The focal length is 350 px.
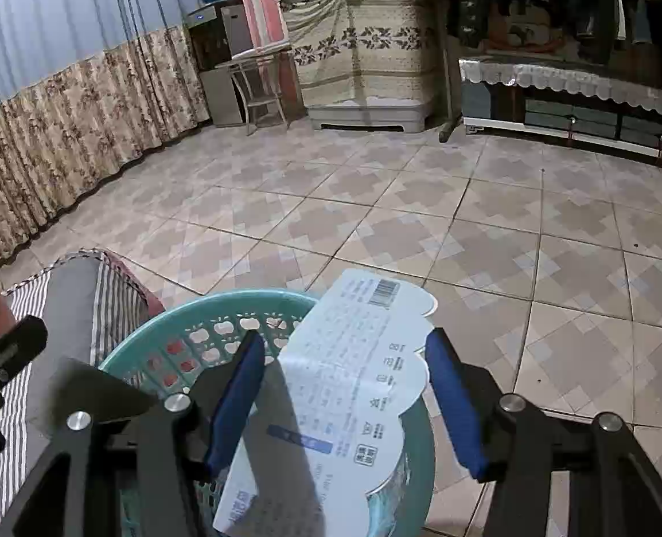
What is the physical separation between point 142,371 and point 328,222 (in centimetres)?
104.2

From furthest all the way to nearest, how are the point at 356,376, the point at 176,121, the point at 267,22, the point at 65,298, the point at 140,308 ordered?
the point at 176,121, the point at 267,22, the point at 140,308, the point at 65,298, the point at 356,376

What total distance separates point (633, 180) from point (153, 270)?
2.047 m

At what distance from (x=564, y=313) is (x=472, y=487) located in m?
0.496

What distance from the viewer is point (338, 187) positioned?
1.439 metres

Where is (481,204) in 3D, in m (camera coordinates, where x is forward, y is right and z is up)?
(1.157, 0.532, 0.220)

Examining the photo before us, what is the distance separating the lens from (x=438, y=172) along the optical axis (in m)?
1.388

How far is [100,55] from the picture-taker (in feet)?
5.869

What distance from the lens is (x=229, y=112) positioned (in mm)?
2537

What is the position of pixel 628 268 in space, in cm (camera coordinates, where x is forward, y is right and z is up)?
(78.1, 88.6, -2.1)

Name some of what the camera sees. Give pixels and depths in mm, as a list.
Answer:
- white printed paper card [342,399]: 110 mm

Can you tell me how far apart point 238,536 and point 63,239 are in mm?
2243

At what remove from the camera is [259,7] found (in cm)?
209.8

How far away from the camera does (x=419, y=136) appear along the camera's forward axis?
1731mm

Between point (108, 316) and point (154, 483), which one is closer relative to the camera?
point (154, 483)

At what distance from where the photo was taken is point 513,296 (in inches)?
32.80

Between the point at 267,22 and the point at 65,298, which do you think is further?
the point at 267,22

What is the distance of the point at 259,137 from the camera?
218.7 cm
